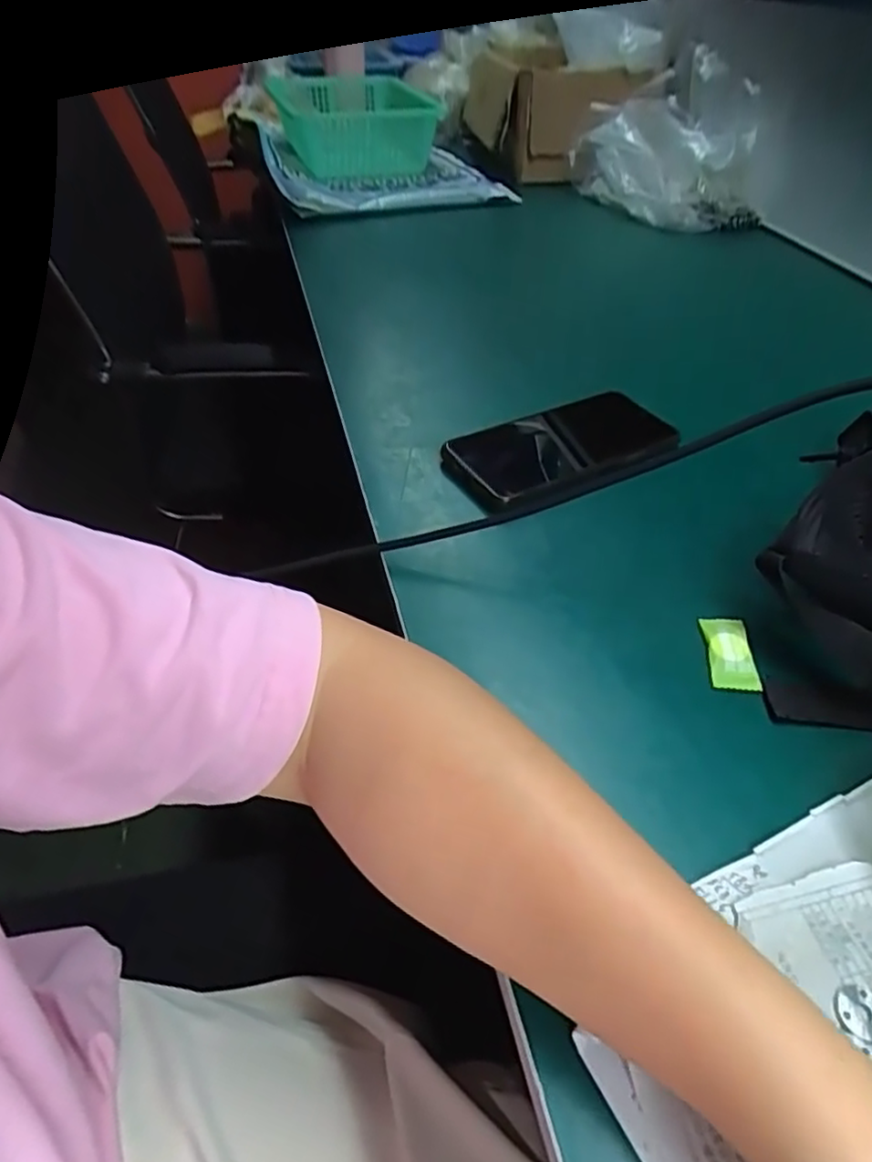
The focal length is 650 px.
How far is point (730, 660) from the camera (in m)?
0.344
